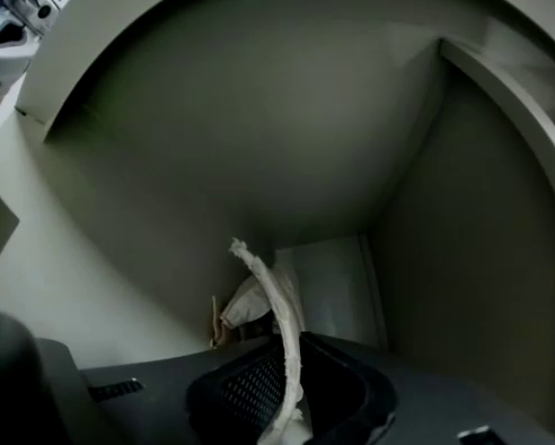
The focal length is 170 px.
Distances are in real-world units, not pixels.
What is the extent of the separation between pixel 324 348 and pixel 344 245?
26.9cm

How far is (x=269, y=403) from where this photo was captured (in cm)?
6.8

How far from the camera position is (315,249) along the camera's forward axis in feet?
1.082

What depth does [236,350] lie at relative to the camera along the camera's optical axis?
7.2 centimetres

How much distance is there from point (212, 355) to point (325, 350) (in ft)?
0.192

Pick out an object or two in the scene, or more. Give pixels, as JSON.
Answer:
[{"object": "pale bunched mass", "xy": [250, 298]}]

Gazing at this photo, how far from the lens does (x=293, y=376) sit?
8.0cm

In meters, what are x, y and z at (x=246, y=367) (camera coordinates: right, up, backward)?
(-0.016, -0.065, -0.061)

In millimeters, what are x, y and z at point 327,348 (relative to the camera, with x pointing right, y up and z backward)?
(26, -67, -73)

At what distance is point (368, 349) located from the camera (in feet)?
0.216

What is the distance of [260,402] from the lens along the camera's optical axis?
0.063 meters

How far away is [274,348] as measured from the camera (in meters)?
0.083

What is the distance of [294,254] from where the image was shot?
1.091 ft
